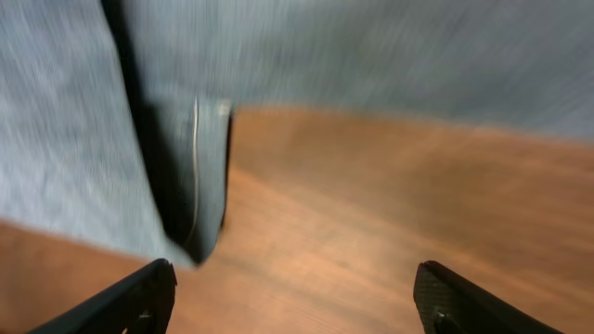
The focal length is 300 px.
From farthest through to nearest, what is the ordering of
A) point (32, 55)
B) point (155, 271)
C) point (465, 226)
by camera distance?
point (32, 55), point (465, 226), point (155, 271)

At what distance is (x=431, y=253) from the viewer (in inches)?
6.55

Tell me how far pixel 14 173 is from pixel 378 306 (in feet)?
1.005

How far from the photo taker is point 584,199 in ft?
0.444

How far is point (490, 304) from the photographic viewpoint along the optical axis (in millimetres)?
64

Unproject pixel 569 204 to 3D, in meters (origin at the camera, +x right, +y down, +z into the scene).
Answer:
(0.127, 0.018, 0.138)

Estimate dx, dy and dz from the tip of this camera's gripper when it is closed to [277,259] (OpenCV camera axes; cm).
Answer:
(-1.1, 2.8, 10.6)

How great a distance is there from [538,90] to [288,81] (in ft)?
0.366

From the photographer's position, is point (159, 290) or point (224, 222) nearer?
point (159, 290)

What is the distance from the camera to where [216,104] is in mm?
174

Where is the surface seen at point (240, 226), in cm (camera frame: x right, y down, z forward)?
(-3.5, 4.1, 20.0)

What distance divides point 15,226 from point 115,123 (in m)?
0.187

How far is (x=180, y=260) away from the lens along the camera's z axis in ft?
0.744

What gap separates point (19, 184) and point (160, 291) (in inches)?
10.22

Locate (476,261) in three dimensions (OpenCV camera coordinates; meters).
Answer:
(0.098, 0.051, 0.160)

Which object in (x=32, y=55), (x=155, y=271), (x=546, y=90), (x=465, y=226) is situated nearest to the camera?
(x=155, y=271)

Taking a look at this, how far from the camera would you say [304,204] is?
180mm

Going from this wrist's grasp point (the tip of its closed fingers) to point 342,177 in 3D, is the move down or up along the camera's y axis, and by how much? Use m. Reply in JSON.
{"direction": "up", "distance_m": 0.028}

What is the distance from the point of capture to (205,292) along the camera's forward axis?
0.234m

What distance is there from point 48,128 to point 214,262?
158 mm

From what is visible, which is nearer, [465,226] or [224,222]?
[465,226]

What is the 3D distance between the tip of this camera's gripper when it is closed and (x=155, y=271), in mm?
40

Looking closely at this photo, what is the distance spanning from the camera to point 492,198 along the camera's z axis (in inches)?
5.77

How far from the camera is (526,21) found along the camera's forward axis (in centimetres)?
12.0

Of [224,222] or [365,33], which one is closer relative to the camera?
[365,33]

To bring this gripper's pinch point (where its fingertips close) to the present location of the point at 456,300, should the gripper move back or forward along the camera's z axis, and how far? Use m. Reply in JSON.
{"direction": "back", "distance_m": 0.023}

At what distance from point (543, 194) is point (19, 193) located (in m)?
0.376
